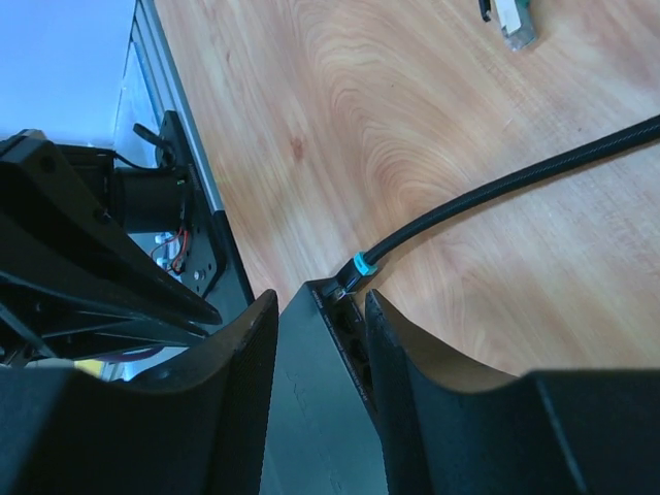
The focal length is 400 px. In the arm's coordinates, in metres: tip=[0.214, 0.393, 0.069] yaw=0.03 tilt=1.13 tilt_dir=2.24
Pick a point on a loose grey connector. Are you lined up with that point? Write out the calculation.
Loose grey connector: at (513, 21)
Going straight down, the gripper lands at: (419, 286)
Gap right in the image ≈ 0.050 m
Gap up in the image ≈ 0.095 m
Image right, in the arm's axes = (cos(yaw), sin(yaw)) = (cos(0.03), sin(0.03)) = (1.000, 0.030)
Image up, in the arm's axes = (-sin(yaw), cos(yaw)) = (-0.030, 1.000)
Move = gap right × image right + gap up × image up = 0.050 × (1.000, 0.030) + 0.095 × (-0.030, 1.000) = (0.047, 0.097) m
Target = tip + move = (0.214, 0.393) + (0.047, 0.097) = (0.261, 0.490) m
Distance to move = √(0.047² + 0.097²) = 0.108 m
Lined up (within 0.02 m)? 0.108 ≥ 0.02, so no
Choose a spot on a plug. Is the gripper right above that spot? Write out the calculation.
Plug: at (353, 272)
Going straight down, the gripper lands at: (419, 286)
Gap right in the image ≈ -0.028 m
Gap up in the image ≈ 0.005 m
Image right, in the arm's axes = (cos(yaw), sin(yaw)) = (cos(0.03), sin(0.03)) = (1.000, 0.030)
Image up, in the arm's axes = (-sin(yaw), cos(yaw)) = (-0.030, 1.000)
Move = gap right × image right + gap up × image up = -0.028 × (1.000, 0.030) + 0.005 × (-0.030, 1.000) = (-0.028, 0.004) m
Target = tip + move = (0.214, 0.393) + (-0.028, 0.004) = (0.186, 0.397) m
Distance to move = √((-0.028)² + 0.004²) = 0.028 m
Lined up (within 0.02 m)? 0.028 ≥ 0.02, so no
